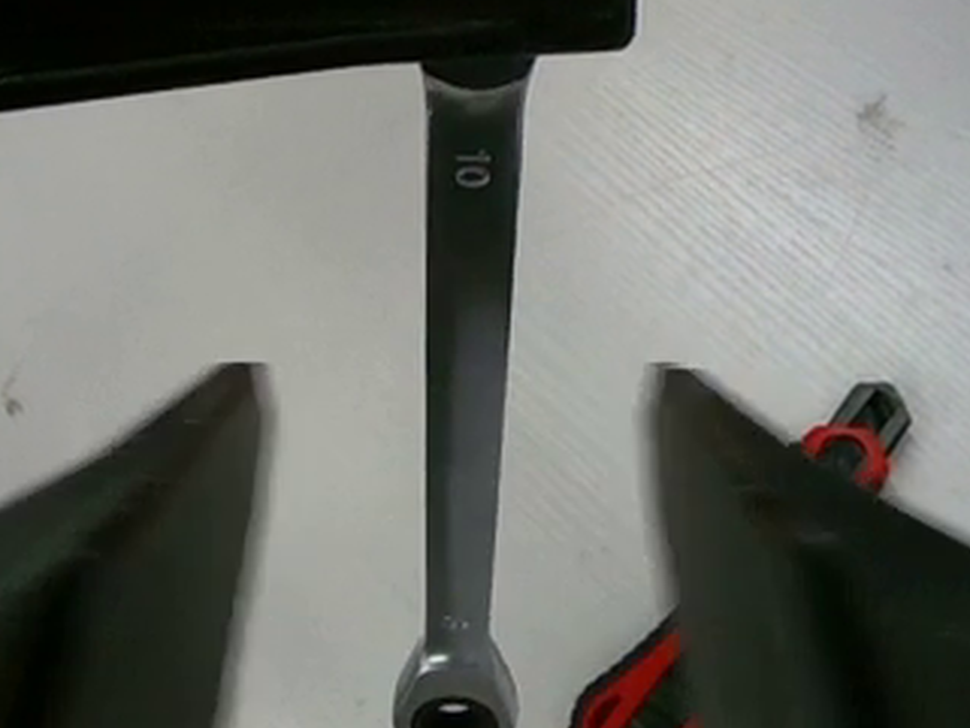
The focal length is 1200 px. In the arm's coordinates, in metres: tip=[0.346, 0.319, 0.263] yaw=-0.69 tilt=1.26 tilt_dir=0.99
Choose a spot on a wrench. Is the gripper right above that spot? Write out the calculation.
Wrench: pixel (485, 95)
Going straight down, the gripper lands at: (725, 580)
Offset right in the image ≈ 0.014 m (measured parallel to the ground, though from here the point appears left of the landing spot)
Offset up in the image ≈ 0.026 m
Image right, in the arm's axes = (cos(yaw), sin(yaw)) = (cos(-0.69), sin(-0.69)) = (0.771, -0.637)
Image up, in the arm's axes = (-sin(yaw), cos(yaw)) = (0.637, 0.771)
Move = offset right * image right + offset up * image up = 0.014 * (0.771, -0.637) + 0.026 * (0.637, 0.771) = (0.027, 0.011) m
Goal = tip + move = (0.346, 0.319) + (0.027, 0.011) = (0.373, 0.330) m
Distance to move = sqrt(0.027^2 + 0.011^2) = 0.029 m
Lined up (within 0.02 m)? 0.029 >= 0.02, so no
